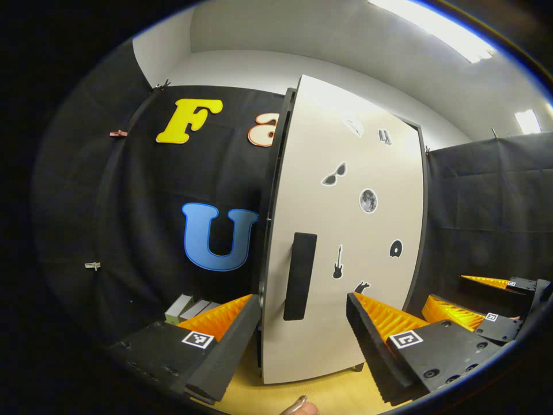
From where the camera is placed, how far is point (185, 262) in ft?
2.273

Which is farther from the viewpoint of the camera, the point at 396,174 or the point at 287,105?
the point at 287,105

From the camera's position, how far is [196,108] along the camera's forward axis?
735mm

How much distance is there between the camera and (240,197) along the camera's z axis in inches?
29.72

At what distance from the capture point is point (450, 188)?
0.759 metres

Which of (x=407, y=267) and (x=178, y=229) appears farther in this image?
(x=178, y=229)

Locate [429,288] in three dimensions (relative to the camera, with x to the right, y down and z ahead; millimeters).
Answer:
(923, 577, 738)

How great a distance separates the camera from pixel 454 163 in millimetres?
732

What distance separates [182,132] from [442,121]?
2426 millimetres

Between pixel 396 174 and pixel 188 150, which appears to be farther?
pixel 188 150

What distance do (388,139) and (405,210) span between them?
169 millimetres

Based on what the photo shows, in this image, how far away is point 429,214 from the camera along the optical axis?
2.836ft

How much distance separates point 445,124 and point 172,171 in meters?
2.544

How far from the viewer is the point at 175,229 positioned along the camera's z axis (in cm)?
69.5

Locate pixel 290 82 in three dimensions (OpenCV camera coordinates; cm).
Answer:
(5.0, -89.7, 91.6)

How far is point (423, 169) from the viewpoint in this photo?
33.1cm

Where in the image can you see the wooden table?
[303,391]

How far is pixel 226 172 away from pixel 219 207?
0.169 metres
